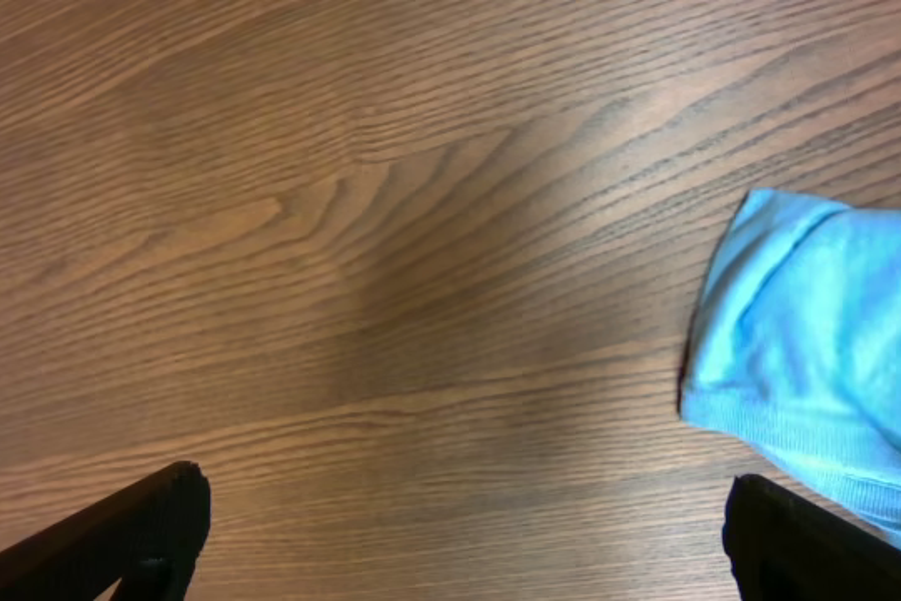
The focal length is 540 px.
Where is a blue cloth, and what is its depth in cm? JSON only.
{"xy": [845, 359], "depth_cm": 26.0}
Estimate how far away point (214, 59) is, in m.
0.28
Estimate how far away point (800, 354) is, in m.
0.26
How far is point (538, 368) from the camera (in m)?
0.29
